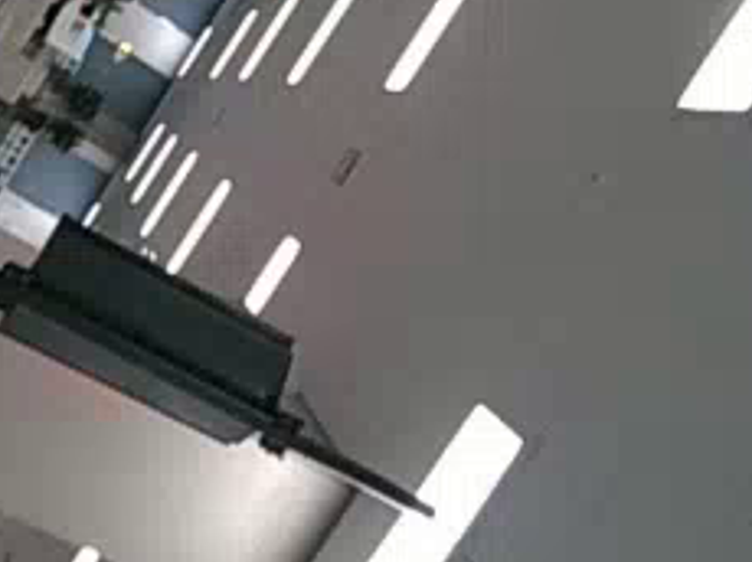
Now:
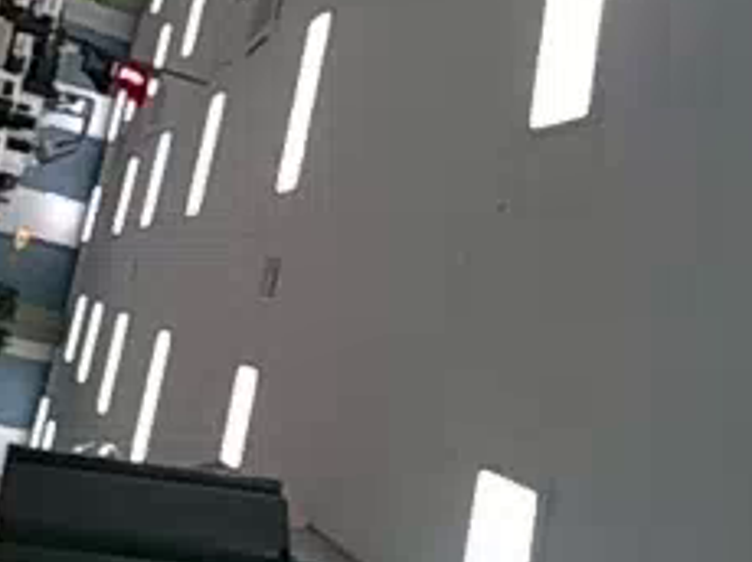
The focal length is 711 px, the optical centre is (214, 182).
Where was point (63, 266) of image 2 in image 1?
[152, 91]
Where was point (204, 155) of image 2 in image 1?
[324, 29]
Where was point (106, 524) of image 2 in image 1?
[127, 312]
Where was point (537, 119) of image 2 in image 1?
[689, 100]
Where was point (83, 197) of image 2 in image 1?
[193, 32]
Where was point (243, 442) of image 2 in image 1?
[266, 300]
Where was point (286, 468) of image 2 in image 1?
[301, 332]
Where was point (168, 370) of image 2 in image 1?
[217, 217]
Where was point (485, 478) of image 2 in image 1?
[479, 412]
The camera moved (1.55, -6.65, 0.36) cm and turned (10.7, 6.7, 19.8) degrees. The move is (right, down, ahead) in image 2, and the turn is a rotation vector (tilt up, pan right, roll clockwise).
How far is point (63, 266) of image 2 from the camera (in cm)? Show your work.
Same point in image 1: (152, 91)
Lens distortion: small
Without the rotation = (152, 91) rotated by (-10.7, -6.7, -19.8) degrees = (64, 263)
Shift in y = 263 - 266 = -3 px, too small to triangulate
Estimated depth ≈ 1257.2 cm
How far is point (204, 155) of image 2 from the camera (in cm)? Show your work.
Same point in image 1: (324, 29)
Lens distortion: small
Without the rotation = (324, 29) rotated by (-10.7, -6.7, -19.8) degrees = (206, 149)
Shift in y = 149 - 155 = -6 px, too small to triangulate
Estimated depth ≈ 681.6 cm
